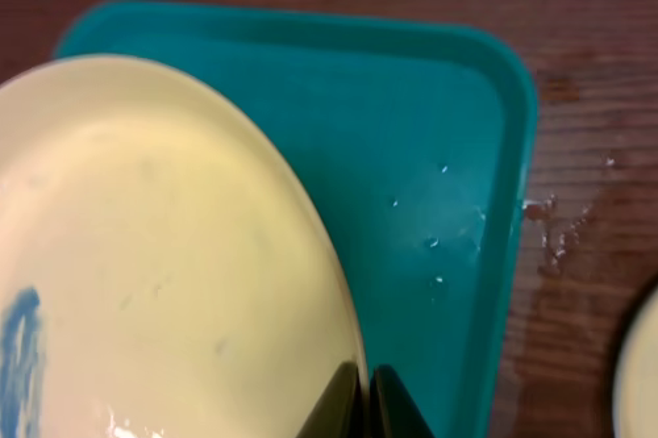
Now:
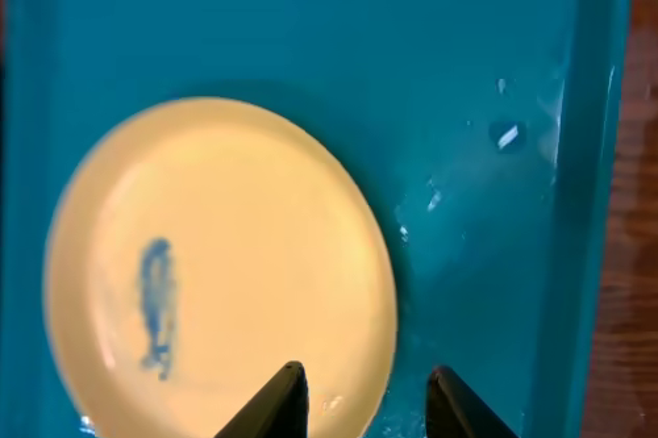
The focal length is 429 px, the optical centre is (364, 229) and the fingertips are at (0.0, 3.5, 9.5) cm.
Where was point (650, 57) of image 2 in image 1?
[539, 244]
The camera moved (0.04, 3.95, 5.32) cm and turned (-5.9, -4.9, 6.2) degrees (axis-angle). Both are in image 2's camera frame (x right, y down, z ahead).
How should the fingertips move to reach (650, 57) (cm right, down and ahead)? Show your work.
Same point in image 1: (539, 244)
Lens distortion: small
Without the rotation = (539, 244) rotated by (5.9, 4.9, -6.2) degrees = (582, 178)
Disparity in y = 178 - 57 = 121 px
Pixels from centre = 178 - 229 = -51 px
Depth = (focal length × move down - pixels from centre × move ahead) / disparity = (429 × 3.95 - (-51) × 5.32) / 121 = (1694.55 - (-271.32)) / 121 = 1965.87 / 121 = 16.2 cm
Right of the camera ≈ 11.0 cm
Down from the camera ≈ -6.6 cm
From the fingertips = (right, down, depth) - fingertips = (11.0, -6.6, 16.2) - (0.0, 3.5, 9.5) = (11.0, -10.1, 6.7) cm
Is that point where the fingertips would close? no
